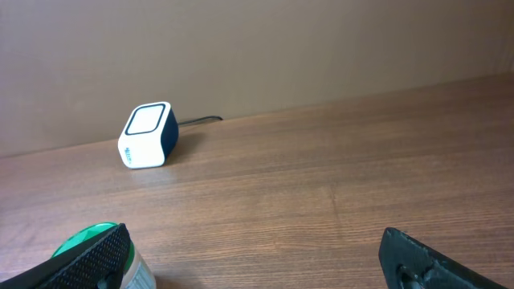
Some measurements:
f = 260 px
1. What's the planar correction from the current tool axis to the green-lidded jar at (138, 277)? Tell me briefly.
4 inches left and 5 inches down, roughly.
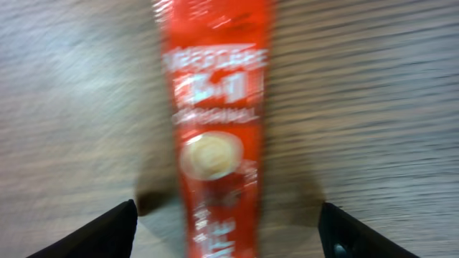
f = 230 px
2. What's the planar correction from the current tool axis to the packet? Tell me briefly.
0 inches left and 3 inches up, roughly.
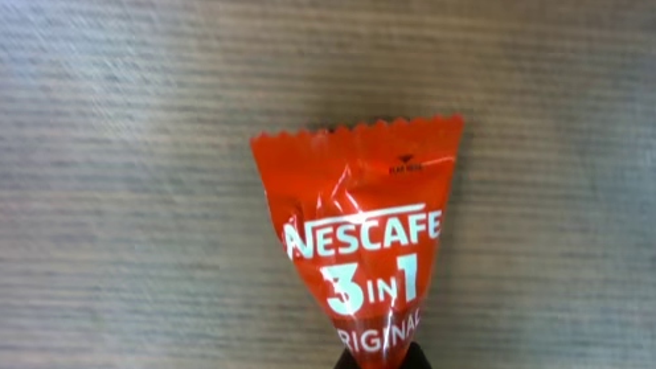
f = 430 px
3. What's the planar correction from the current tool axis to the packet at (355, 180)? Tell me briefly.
0 inches left and 2 inches up, roughly.
